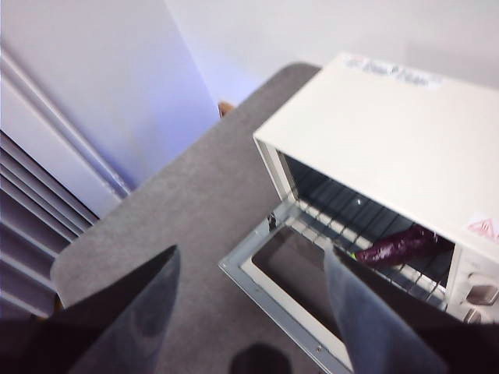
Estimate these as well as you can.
### If the goal is to get the eggplant farther from the photo's vertical midline, should I tap its left or right side?
Options: right | left
left

### Nudging the eggplant so it sits nearer the image's vertical centre line means moving it which way, right or left?
Options: right | left
left

